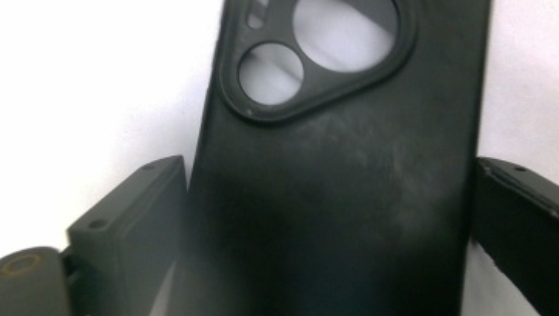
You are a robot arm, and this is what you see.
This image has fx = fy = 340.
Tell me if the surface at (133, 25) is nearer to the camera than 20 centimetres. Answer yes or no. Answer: Yes.
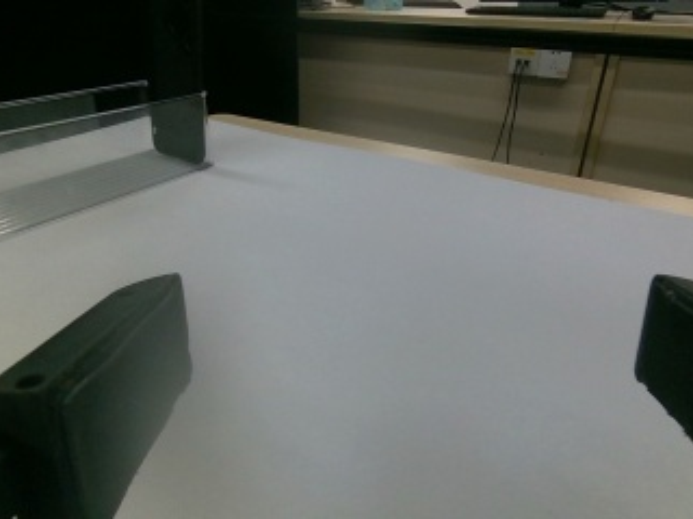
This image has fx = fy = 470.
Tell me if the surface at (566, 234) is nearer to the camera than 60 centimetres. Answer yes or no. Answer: Yes.
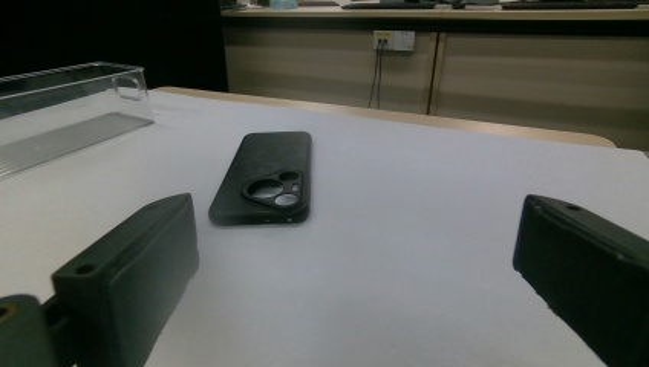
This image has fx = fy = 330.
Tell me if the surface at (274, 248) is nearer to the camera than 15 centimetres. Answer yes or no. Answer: No.
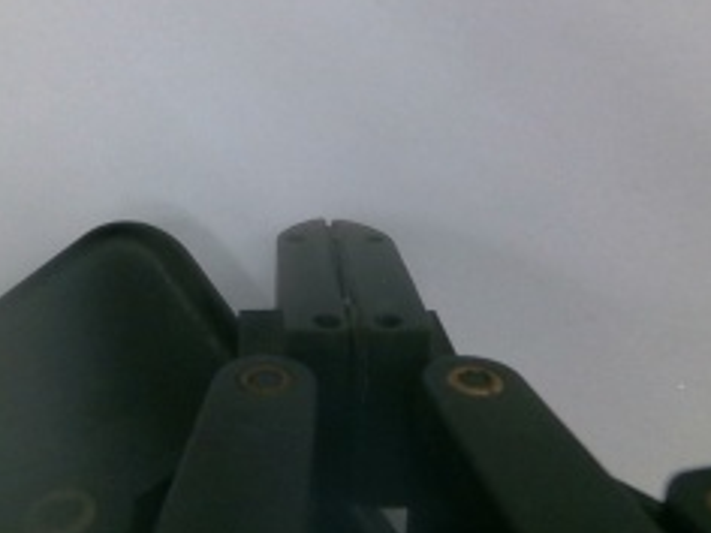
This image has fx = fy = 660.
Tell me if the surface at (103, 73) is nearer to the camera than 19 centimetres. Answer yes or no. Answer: Yes.
